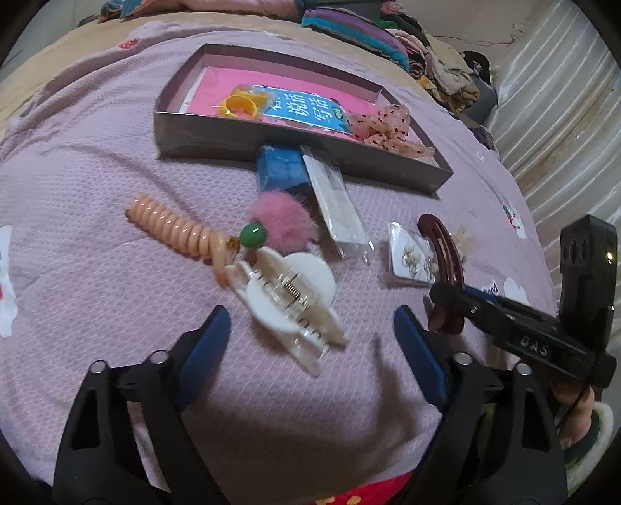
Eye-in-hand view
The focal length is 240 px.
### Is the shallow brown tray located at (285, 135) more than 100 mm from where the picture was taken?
yes

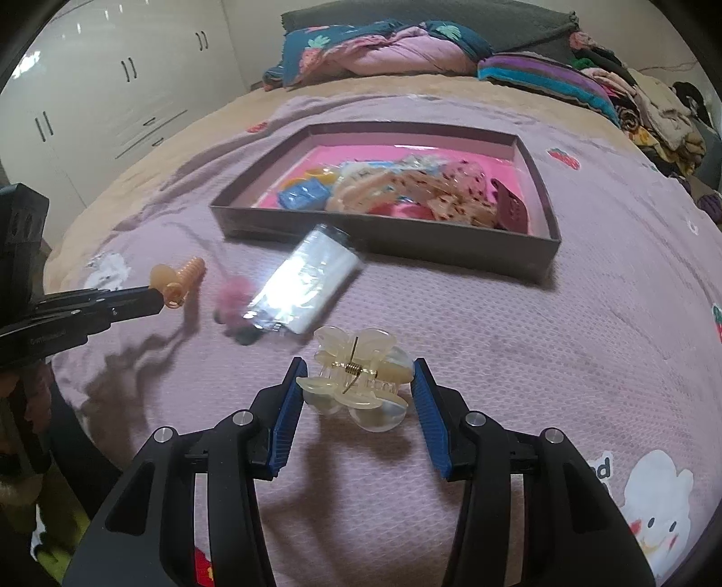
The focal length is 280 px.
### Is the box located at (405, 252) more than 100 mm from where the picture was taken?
yes

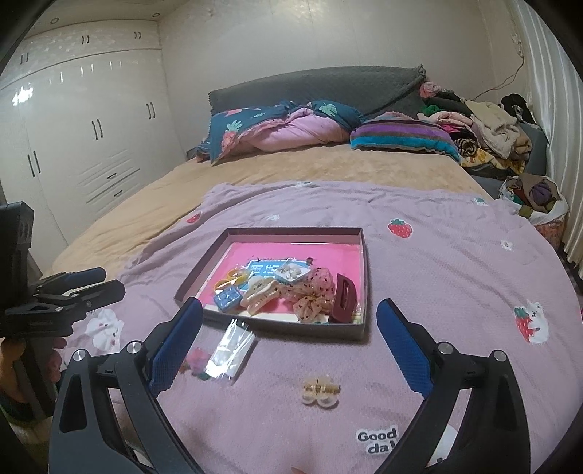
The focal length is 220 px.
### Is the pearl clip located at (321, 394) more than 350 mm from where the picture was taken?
no

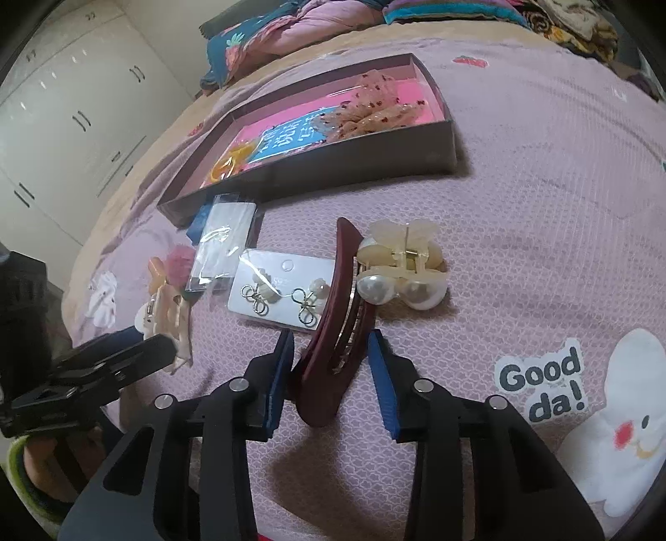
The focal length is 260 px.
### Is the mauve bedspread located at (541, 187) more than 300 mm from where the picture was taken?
no

